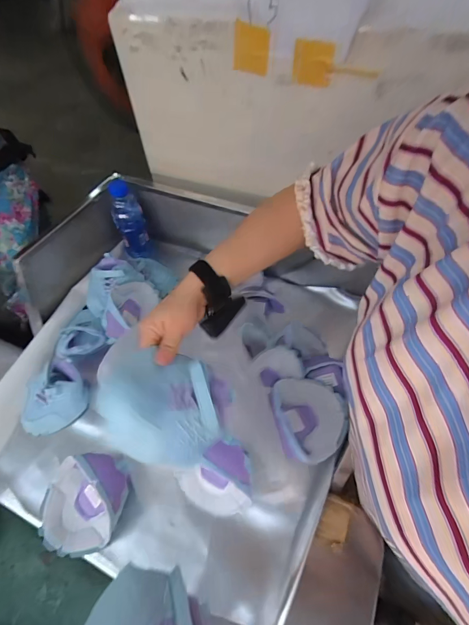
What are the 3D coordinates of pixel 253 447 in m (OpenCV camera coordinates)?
(0.029, 0.208, 0.502)

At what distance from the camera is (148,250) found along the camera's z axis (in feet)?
2.870

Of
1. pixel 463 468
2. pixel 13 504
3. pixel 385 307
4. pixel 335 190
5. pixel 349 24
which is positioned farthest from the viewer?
pixel 13 504

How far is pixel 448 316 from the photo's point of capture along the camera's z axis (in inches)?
8.81

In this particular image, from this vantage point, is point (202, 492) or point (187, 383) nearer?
point (187, 383)

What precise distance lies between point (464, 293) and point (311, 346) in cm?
44.8

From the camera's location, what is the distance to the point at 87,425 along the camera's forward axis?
24.59 inches

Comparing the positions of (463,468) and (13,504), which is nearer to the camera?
(463,468)

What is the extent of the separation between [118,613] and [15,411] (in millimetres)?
514

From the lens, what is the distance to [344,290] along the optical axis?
739 millimetres

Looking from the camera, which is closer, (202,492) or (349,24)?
(349,24)

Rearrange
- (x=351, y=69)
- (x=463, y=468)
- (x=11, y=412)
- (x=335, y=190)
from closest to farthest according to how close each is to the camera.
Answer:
(x=463, y=468) → (x=335, y=190) → (x=351, y=69) → (x=11, y=412)

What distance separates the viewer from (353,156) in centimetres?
35.7

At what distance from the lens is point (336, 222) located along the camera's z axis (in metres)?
0.364

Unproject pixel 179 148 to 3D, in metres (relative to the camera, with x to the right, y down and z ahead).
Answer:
(-0.112, -0.333, 0.666)

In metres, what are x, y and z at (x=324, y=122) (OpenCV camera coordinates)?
(0.152, -0.321, 0.552)

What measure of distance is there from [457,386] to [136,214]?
76.3 centimetres

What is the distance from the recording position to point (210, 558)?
0.513 m

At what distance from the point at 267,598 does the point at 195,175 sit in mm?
786

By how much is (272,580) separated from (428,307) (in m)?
0.481

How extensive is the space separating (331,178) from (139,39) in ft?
1.549

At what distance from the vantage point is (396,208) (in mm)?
285

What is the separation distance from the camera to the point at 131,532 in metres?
0.535
